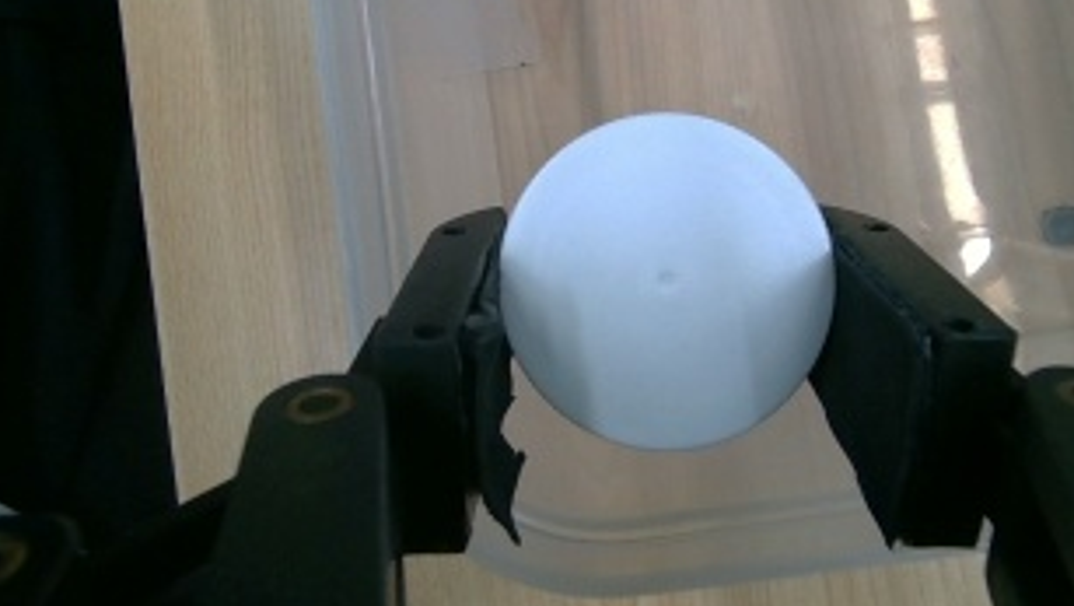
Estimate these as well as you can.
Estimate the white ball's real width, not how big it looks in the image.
3.6 cm
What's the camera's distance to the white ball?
8.1 cm
